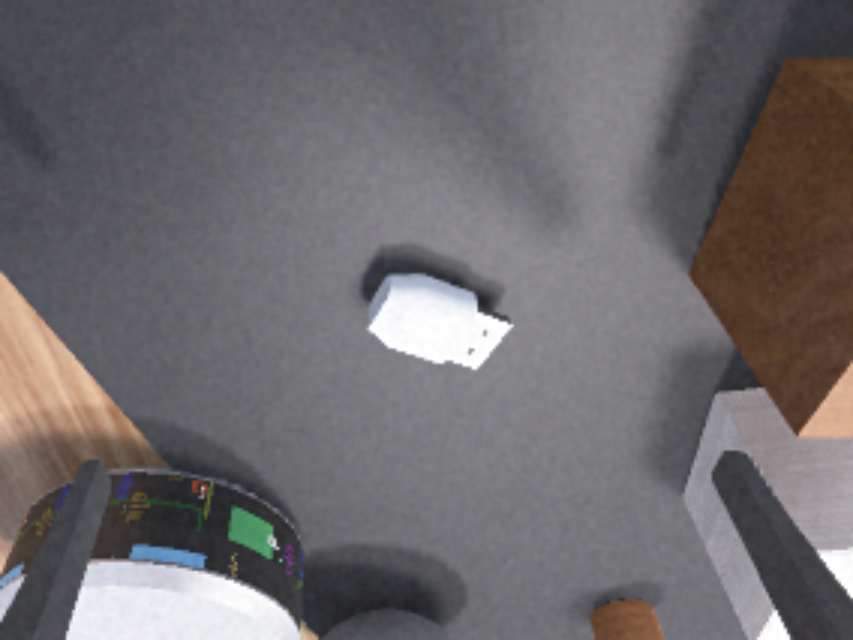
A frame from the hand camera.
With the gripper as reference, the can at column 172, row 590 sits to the left.
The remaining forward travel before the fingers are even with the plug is four centimetres.
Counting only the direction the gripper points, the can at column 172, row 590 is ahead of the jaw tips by one centimetre.
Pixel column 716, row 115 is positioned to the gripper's right.
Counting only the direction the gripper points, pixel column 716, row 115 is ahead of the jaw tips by five centimetres.
